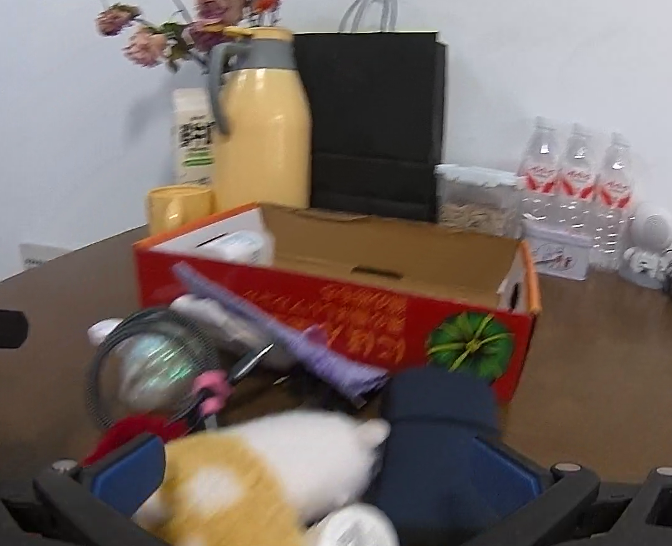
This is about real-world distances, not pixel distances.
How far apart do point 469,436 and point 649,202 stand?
638 millimetres

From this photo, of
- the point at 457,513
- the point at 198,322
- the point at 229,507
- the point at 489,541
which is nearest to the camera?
the point at 489,541

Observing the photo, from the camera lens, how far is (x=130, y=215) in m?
1.040

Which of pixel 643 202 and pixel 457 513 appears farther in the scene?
pixel 643 202

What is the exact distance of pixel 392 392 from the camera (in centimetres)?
27.1

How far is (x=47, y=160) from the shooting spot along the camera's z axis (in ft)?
3.610

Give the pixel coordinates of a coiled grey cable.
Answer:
(149, 358)

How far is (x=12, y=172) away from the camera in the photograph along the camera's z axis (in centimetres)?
117.0

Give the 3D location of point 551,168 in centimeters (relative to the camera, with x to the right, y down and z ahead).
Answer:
(33.6, -17.2, 66.5)

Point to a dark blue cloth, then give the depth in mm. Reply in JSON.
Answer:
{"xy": [436, 408], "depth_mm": 247}

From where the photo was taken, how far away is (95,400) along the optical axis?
9.83 inches

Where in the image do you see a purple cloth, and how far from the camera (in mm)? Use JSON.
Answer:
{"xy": [292, 340], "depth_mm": 260}

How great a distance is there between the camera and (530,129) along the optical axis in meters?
0.697

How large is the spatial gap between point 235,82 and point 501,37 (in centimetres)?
43.5

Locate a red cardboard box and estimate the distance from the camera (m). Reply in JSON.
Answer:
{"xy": [380, 315], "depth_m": 0.317}

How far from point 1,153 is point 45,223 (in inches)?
12.94

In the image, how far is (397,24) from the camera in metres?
0.721

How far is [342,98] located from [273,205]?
9.44 inches

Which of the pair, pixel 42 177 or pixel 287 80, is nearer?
pixel 287 80

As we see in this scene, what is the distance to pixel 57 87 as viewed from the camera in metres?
1.021

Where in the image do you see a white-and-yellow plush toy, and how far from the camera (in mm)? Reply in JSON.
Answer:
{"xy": [267, 477], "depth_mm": 166}

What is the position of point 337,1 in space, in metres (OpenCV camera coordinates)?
(0.008, -0.495, 0.740)
